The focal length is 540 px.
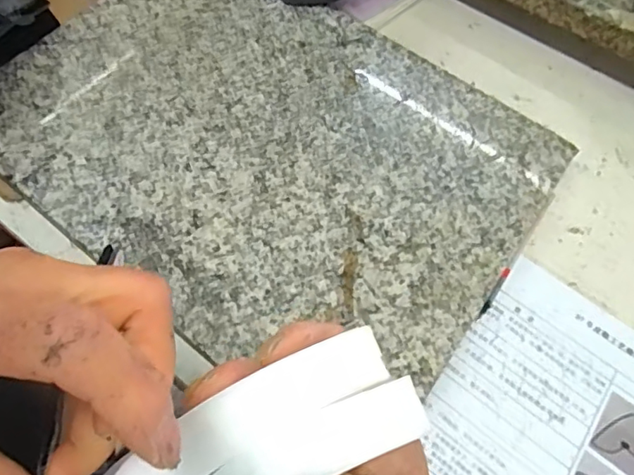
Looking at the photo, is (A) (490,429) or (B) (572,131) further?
(B) (572,131)

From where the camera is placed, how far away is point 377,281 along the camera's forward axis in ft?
1.201

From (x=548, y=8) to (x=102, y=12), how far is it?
0.386 m

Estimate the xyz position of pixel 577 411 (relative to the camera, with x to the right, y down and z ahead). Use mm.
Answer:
(163, 108, 372)

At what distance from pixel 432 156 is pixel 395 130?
0.114 ft

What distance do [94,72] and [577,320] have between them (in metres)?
0.404

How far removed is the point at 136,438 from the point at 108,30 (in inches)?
15.48

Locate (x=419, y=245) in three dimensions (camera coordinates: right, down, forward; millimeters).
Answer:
(69, 4, 380)

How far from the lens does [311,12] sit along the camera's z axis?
0.455 meters

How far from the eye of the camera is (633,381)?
0.383 m

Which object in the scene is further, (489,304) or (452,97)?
(452,97)

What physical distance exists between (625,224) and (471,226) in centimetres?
13.1

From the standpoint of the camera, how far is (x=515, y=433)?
0.364 m

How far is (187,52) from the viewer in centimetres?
42.3

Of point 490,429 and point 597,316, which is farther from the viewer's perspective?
point 597,316

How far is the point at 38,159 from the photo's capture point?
0.370 metres

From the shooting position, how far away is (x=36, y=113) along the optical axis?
0.383 metres

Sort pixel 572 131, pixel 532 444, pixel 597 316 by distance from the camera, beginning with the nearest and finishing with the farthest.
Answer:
pixel 532 444
pixel 597 316
pixel 572 131

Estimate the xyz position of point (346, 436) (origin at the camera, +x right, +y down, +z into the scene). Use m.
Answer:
(0.009, 0.068, 0.196)

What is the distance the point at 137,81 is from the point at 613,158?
38.9cm

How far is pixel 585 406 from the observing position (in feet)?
1.226

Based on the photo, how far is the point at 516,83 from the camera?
1.567 ft

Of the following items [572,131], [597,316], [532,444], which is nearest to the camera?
[532,444]
